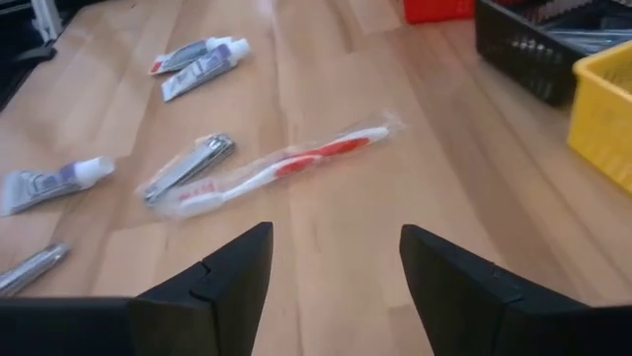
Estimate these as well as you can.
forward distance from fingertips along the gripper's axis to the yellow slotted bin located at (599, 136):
77 mm
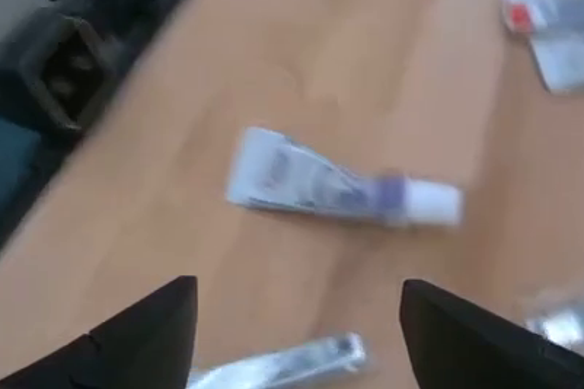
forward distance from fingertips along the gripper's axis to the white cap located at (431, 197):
79 mm
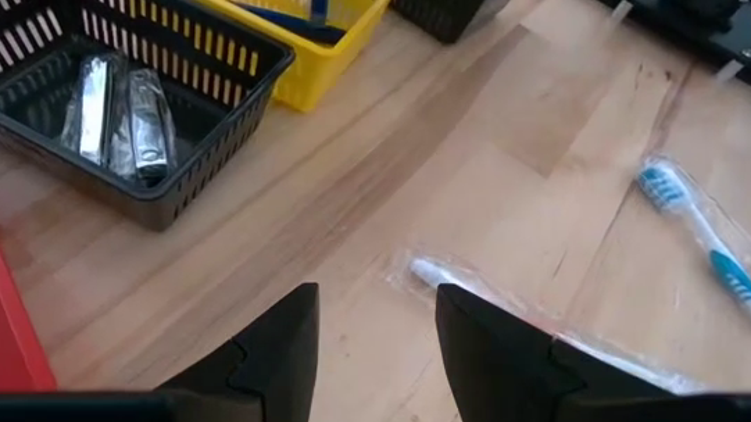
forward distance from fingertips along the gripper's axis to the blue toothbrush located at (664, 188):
183 mm
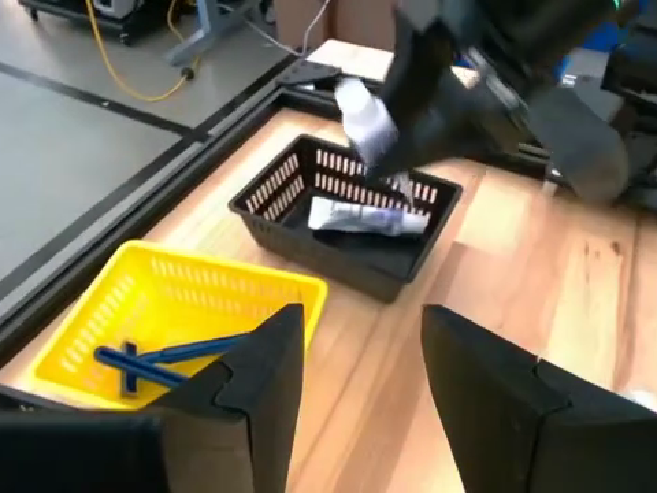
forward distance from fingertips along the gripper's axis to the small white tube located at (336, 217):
267 mm
